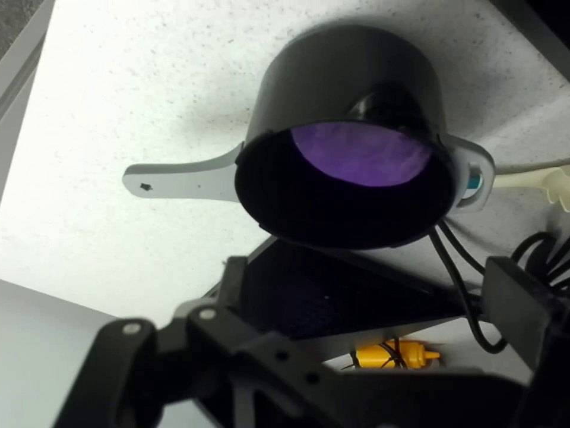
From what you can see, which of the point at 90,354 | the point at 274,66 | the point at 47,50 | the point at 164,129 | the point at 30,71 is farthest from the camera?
the point at 30,71

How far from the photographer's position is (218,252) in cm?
47.5

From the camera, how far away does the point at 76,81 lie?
11.38 inches

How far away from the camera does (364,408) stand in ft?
0.246

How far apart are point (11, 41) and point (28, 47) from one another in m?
0.568

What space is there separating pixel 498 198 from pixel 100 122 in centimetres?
30.9

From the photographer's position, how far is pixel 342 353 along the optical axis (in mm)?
623

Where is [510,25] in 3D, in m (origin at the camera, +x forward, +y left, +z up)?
(0.223, -0.114, 0.096)

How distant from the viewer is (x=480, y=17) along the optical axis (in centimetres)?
22.2

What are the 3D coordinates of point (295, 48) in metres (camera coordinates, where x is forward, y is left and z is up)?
(0.238, -0.006, 0.090)

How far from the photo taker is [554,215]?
13.87 inches

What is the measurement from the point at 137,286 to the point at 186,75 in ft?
1.297

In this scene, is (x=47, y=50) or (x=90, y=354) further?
(x=47, y=50)

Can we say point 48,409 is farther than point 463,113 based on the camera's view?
Yes

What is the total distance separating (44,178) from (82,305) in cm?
41.7

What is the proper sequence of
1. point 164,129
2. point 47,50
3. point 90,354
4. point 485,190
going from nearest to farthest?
point 90,354 → point 485,190 → point 47,50 → point 164,129

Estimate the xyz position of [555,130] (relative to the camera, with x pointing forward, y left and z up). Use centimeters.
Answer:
(27.7, -17.0, 5.2)

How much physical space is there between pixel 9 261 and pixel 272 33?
0.509 meters

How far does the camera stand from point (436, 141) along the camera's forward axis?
19.5 cm

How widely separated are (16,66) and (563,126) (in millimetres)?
931

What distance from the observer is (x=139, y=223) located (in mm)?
442

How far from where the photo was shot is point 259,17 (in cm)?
23.5
